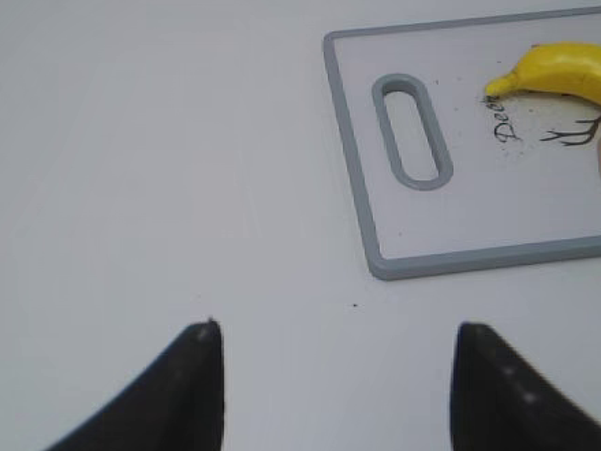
Is the spot at pixel (59, 58) nearer the camera than the spot at pixel (262, 287) is?
a) Yes
b) No
b
the depth at the spot at pixel (541, 198)?
a) 0.225 m
b) 0.121 m
c) 0.418 m
d) 0.778 m
c
Does the spot at pixel (344, 171) lie beyond 0.2 m of the camera?
a) Yes
b) No
a
What's the front-to-back distance from the spot at pixel (264, 398) to the spot at pixel (250, 217), relative to the camera?
a) 0.724 m
b) 0.153 m
c) 0.070 m
d) 0.333 m
c
Estimate the camera's range to the spot at pixel (112, 354).
a) 0.241 m
b) 0.375 m
b
Could you tell me how far apart the spot at pixel (59, 58) and the spot at pixel (112, 354) really are?
a) 0.148 m
b) 0.858 m
c) 0.478 m
d) 0.266 m
d
